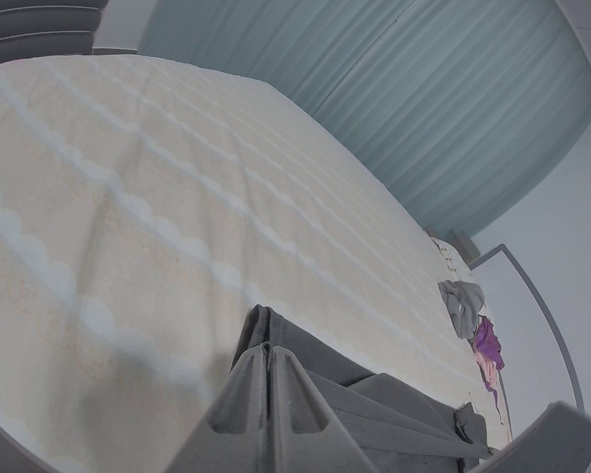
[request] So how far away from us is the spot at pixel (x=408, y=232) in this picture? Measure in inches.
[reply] 32.4
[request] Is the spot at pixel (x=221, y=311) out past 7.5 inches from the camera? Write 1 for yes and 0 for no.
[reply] 0
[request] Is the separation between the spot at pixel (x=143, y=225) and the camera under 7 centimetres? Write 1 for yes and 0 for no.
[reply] 0
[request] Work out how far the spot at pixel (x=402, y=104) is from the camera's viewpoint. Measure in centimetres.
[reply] 119.0
